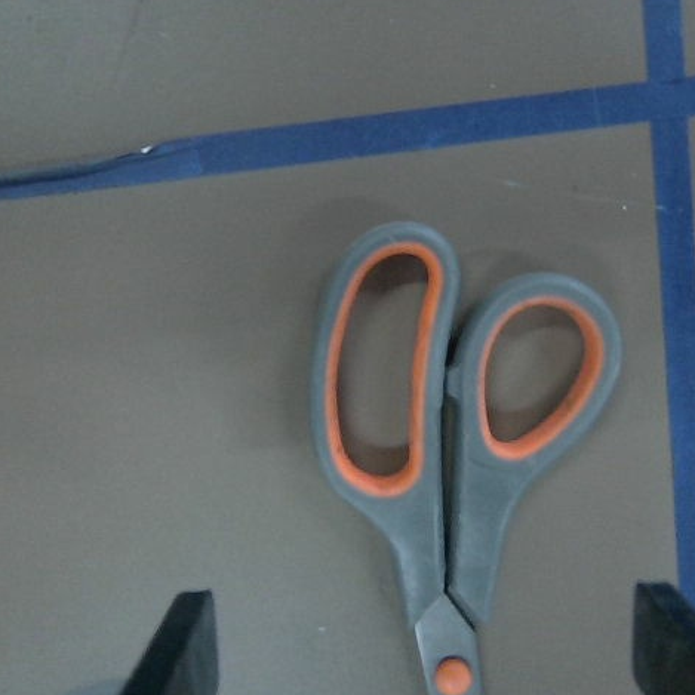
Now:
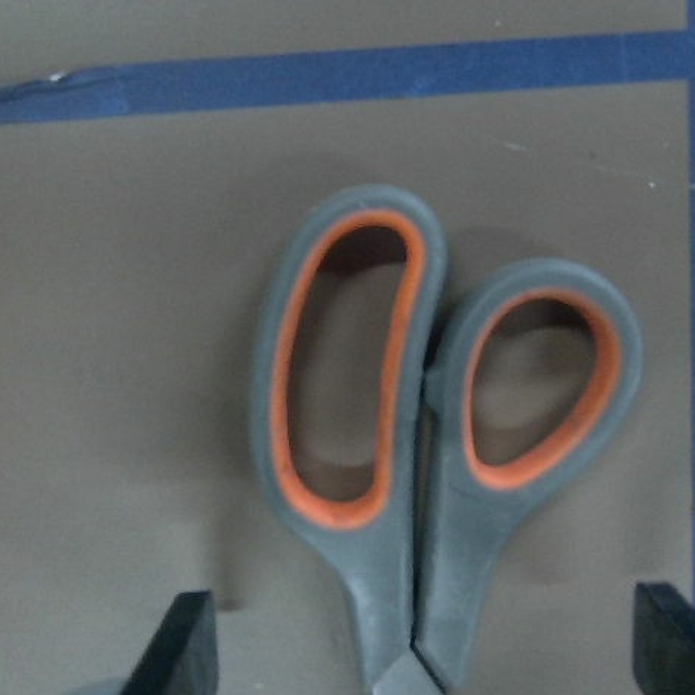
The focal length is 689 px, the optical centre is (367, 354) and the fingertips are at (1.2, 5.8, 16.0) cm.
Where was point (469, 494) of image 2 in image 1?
[486, 465]
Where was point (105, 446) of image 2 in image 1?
[193, 439]
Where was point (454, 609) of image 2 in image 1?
[478, 558]
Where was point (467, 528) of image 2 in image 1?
[486, 492]
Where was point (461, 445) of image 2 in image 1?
[478, 426]
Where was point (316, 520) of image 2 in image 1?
[364, 491]
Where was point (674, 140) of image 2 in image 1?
[641, 170]
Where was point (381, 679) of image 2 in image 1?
[421, 618]
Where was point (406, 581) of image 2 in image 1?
[438, 537]
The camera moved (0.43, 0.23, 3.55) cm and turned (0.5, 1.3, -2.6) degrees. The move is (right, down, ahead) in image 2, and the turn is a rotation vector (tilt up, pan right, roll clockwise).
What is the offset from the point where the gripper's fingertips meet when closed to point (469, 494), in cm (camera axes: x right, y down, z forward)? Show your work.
Match in image 1: (486, 465)
Lens distortion: small
With the camera's turn undone = (486, 465) rotated by (-0.5, -1.3, 2.6) degrees = (465, 476)
Parallax in y = 476 − 494 = -18 px
Pixels from centre = 476 − 354 = 122 px
Depth = (focal length × move down − pixels from centre × move ahead) / parallax = (689 × 0.23 − 122 × 3.55) / (-18) = (158.47 − 433.1) / (-18) = -274.63 / (-18) = 15.3 cm
Right of the camera = (x − centre x) × depth / focal length = (469 − 367) × 15.3 / 689 = 2.3 cm
Down from the camera = (y − centre y) × depth / focal length = (494 − 354) × 15.3 / 689 = 3.1 cm
Offset = (right, down, depth) − fingertips = (2.3, 3.1, 15.3) − (1.2, 5.8, 16.0) = (1.1, -2.7, -0.7) cm
Between the fingers? no
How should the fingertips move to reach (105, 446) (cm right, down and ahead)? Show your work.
Match in image 1: (193, 439)
Lens distortion: small
With the camera's turn undone = (193, 439) rotated by (-0.5, -1.3, 2.6) degrees = (172, 437)
Parallax in x = 172 − 105 = 67 px
Pixels from centre = 172 − 367 = -195 px
Depth = (focal length × move right − pixels from centre × move ahead) / parallax = (689 × 0.43 − (-195) × 3.55) / 67 = (296.27 − (-692.25)) / 67 = 988.52 / 67 = 14.8 cm
Right of the camera = (x − centre x) × depth / focal length = (105 − 367) × 14.8 / 689 = -5.6 cm
Down from the camera = (y − centre y) × depth / focal length = (446 − 354) × 14.8 / 689 = 2.0 cm
Offset = (right, down, depth) − fingertips = (-5.6, 2.0, 14.8) − (1.2, 5.8, 16.0) = (-6.8, -3.8, -1.2) cm
Between the fingers? no
